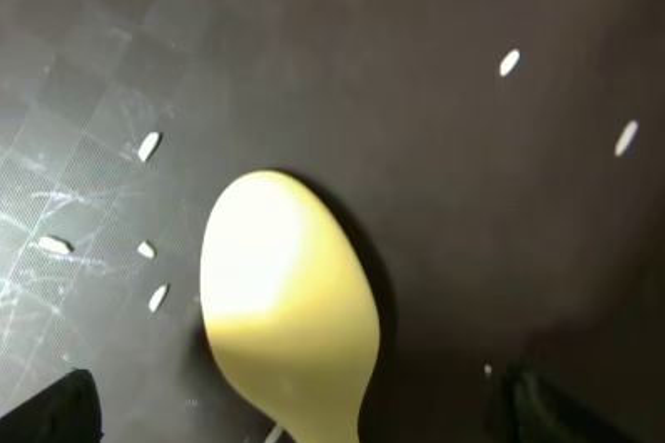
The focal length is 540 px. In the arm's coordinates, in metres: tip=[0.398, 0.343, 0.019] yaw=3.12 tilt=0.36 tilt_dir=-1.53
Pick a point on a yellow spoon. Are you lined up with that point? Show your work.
Yellow spoon: at (289, 313)
Going straight down, the gripper lands at: (288, 380)
Error right in the picture ≈ 0.000 m
Error up in the picture ≈ 0.015 m
Picture right, in the arm's axes = (cos(yaw), sin(yaw)) = (cos(3.12), sin(3.12)) = (-1.000, 0.022)
Picture up, in the arm's axes = (-sin(yaw), cos(yaw)) = (-0.022, -1.000)
Move = error right × picture right + error up × picture up = 0.000 × (-1.000, 0.022) + 0.015 × (-0.022, -1.000) = (0.000, -0.015) m
New position = tip + move = (0.398, 0.343) + (0.000, -0.015) = (0.398, 0.328) m
Length of the move = √(0.000² + (-0.015)²) = 0.015 m
Lined up (within 0.02 m)? 0.015 < 0.02, so yes
